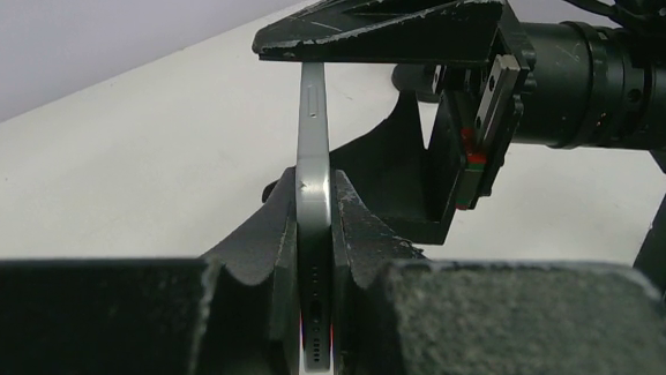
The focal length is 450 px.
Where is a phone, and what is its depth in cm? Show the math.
Location: (314, 132)
Edge pixels: (310, 62), (317, 370)
Span in pixels = sqrt((317 - 310)**2 + (370 - 62)**2) = 308 px
Real span ~ 9.2 cm
Depth = focal length * real span / span in pixels = 450 * 9.2 / 308 = 13.4 cm
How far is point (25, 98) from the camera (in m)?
0.620
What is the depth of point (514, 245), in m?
0.507
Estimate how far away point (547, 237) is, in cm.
51.9
